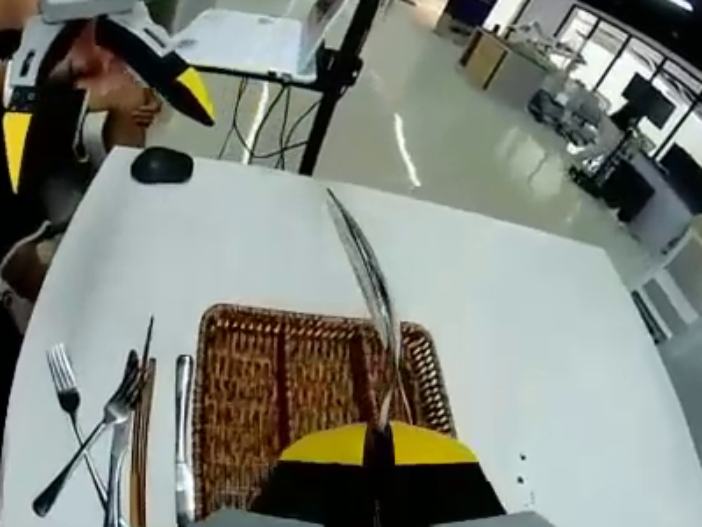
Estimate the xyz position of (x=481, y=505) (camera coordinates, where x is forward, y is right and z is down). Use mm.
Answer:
(66, 28, 54)

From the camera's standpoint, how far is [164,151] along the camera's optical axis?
0.494m

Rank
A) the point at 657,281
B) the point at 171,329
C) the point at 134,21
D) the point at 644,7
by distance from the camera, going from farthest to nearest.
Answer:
the point at 644,7 → the point at 657,281 → the point at 171,329 → the point at 134,21

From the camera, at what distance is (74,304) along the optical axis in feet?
1.102

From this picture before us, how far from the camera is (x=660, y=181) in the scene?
3.038 meters

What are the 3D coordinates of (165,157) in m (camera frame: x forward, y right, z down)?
(0.491, -0.280, -0.158)

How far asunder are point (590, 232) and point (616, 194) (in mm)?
1247

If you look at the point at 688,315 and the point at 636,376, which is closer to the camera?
the point at 636,376

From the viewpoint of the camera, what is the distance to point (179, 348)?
36.0 cm

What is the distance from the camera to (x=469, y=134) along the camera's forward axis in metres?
3.292

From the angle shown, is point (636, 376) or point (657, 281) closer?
point (636, 376)

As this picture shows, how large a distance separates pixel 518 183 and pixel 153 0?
306.2 centimetres

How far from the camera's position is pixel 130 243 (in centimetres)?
41.4

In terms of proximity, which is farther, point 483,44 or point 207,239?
point 483,44

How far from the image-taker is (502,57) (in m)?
3.960

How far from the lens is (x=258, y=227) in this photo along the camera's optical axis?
507 millimetres

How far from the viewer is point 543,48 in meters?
4.135

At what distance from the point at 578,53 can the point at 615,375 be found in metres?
5.541

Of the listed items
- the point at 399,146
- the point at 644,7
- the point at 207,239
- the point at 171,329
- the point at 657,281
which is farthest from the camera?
the point at 644,7

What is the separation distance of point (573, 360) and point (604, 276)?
14.71 inches

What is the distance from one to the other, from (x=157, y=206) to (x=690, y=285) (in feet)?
7.235

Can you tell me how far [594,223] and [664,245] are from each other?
41.95 inches

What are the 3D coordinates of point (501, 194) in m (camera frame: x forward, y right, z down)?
(2.729, 1.184, -0.552)
